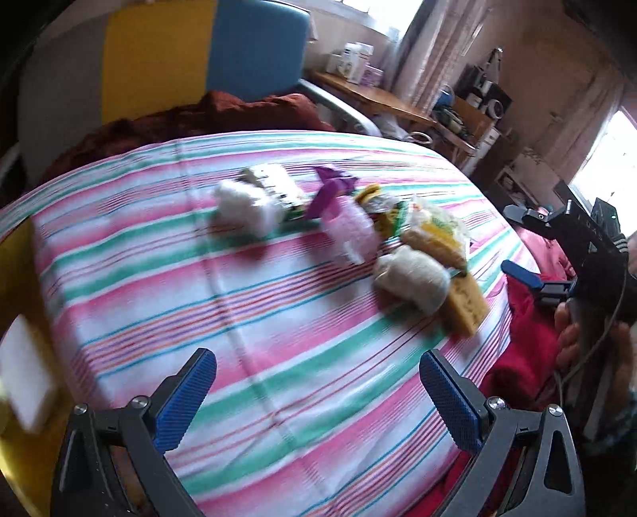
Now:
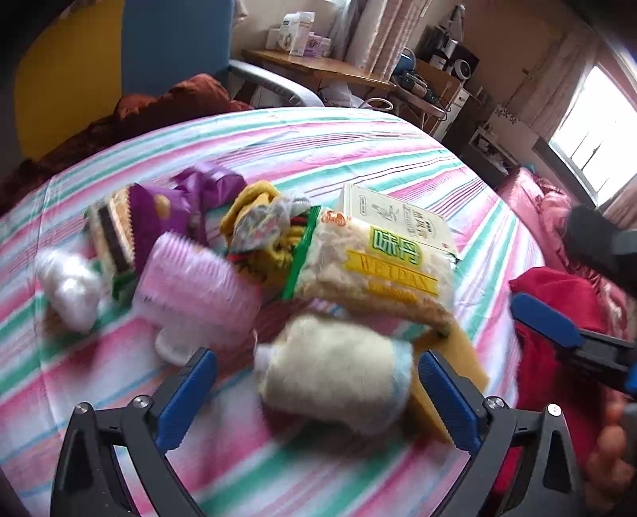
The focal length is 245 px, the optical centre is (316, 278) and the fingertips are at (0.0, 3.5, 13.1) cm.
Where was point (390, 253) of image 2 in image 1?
[439, 227]
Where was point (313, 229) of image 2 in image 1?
[405, 210]
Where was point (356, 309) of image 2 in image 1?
[424, 248]
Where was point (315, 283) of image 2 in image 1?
[409, 231]
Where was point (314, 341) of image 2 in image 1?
[410, 254]
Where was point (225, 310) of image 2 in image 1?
[369, 239]
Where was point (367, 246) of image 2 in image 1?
[430, 222]
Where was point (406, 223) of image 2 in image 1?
[445, 218]
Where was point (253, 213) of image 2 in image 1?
[378, 197]
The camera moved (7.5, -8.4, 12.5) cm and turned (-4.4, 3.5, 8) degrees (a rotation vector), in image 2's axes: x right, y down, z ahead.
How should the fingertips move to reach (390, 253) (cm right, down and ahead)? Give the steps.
Match in image 1: (439, 227)
Lens distortion: too large to triangulate
Depth ~ 13.3 cm
Right of the camera = (x - centre x) * depth / focal length = (390 - 316) * 13.3 / 245 = 4.0 cm
Down from the camera = (y - centre y) * depth / focal length = (253 - 278) * 13.3 / 245 = -1.4 cm
Offset = (right, down, depth) - fingertips = (4.0, -1.4, 13.3) - (0.0, 3.5, 13.1) = (4.0, -4.9, 0.2) cm
Is that point where the fingertips would close? no
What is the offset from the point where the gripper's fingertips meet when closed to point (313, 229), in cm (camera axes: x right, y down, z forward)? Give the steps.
Match in image 1: (405, 210)
Lens distortion: too large to triangulate
Depth ~ 13.3 cm
Right of the camera = (x - centre x) * depth / focal length = (313 - 316) * 13.3 / 245 = -0.2 cm
Down from the camera = (y - centre y) * depth / focal length = (229 - 278) * 13.3 / 245 = -2.7 cm
Offset = (right, down, depth) - fingertips = (-0.2, -2.7, 13.3) - (0.0, 3.5, 13.1) = (-0.2, -6.2, 0.2) cm
Is that point where the fingertips would close? no
